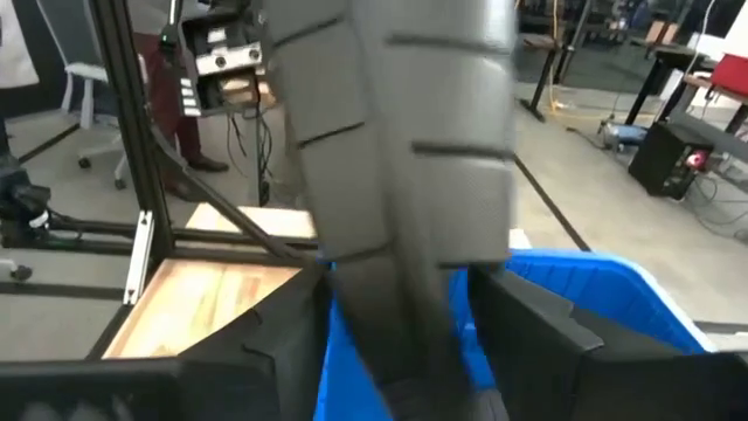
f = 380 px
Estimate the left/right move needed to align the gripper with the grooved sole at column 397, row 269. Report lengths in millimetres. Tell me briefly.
Roughly 5 mm left for the grooved sole at column 397, row 269.
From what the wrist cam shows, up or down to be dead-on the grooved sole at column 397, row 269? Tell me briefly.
Move the hand up.
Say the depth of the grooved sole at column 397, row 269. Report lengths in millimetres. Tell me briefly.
I'd say 85 mm.
